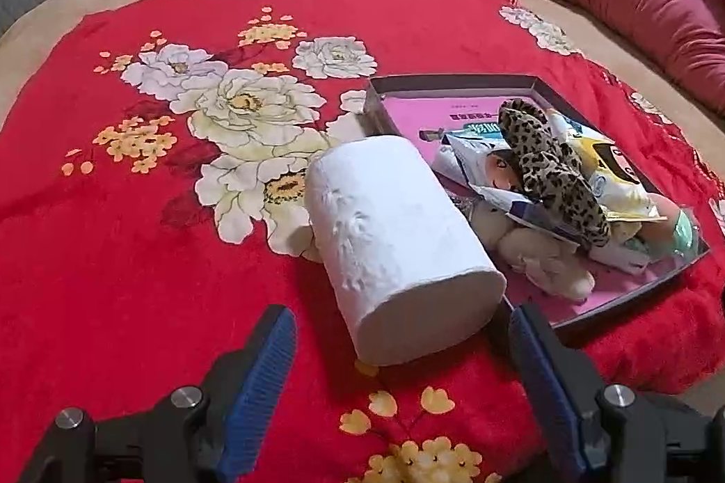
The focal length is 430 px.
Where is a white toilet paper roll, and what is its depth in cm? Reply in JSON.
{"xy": [403, 247], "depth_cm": 21.8}
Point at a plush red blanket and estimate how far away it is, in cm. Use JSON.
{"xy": [62, 236], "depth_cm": 26.1}
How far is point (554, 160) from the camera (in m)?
0.264
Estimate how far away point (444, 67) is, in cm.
55.8
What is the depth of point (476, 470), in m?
0.221
